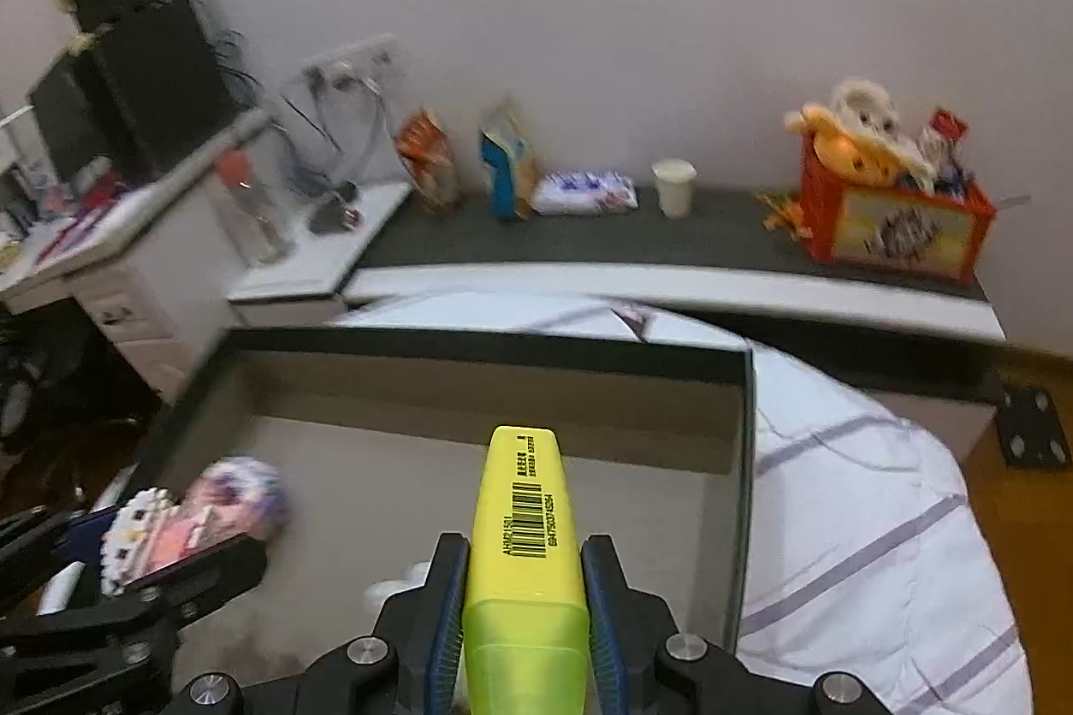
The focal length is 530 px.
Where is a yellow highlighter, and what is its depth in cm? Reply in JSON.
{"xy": [528, 587], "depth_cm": 10.0}
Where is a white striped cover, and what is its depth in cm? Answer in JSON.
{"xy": [874, 544], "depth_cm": 17.8}
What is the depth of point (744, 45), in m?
0.688
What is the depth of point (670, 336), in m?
0.274
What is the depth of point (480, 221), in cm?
98.7
